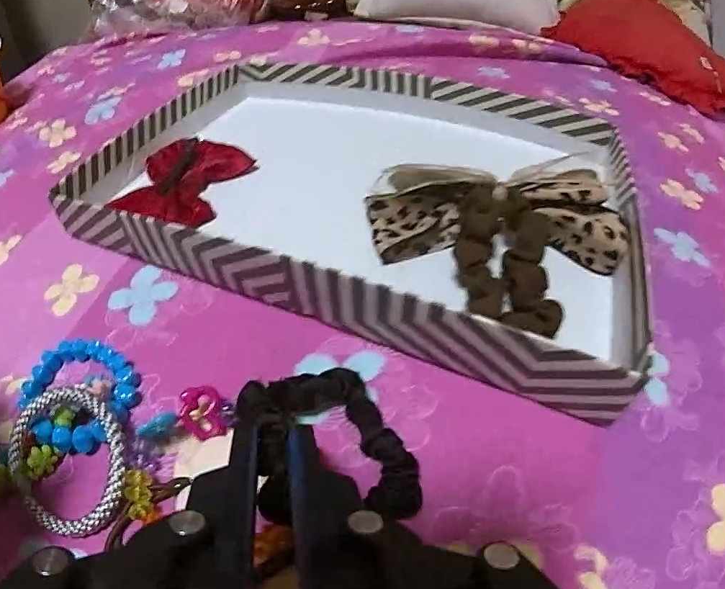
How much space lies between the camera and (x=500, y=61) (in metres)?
0.466

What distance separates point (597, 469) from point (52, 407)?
0.737ft

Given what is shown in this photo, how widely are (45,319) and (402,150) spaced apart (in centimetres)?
25.1

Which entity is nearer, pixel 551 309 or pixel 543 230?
pixel 551 309

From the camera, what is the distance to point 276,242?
9.09 inches

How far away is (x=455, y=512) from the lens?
13.6cm

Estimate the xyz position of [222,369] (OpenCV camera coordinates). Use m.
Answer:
(-0.058, 0.032, 0.176)

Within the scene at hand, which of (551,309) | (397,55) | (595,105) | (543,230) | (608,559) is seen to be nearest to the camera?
(608,559)

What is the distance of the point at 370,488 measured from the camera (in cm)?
14.0

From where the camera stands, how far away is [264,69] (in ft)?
1.155

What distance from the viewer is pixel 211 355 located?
181mm

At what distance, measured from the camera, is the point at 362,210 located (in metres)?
0.249

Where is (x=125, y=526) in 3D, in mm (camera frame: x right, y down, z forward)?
(-82, 84, 125)

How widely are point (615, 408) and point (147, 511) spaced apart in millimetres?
175

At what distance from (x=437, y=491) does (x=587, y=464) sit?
2.46 inches

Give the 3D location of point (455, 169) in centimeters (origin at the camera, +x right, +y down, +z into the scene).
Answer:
(5.0, -6.4, 22.0)

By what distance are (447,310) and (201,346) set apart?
107 millimetres

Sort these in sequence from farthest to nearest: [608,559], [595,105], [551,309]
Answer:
[595,105]
[551,309]
[608,559]

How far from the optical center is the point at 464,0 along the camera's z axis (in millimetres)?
693

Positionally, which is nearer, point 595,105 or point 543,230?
point 543,230

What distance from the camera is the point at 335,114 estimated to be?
338 millimetres

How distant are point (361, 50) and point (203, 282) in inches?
14.19

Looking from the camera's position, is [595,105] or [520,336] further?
[595,105]
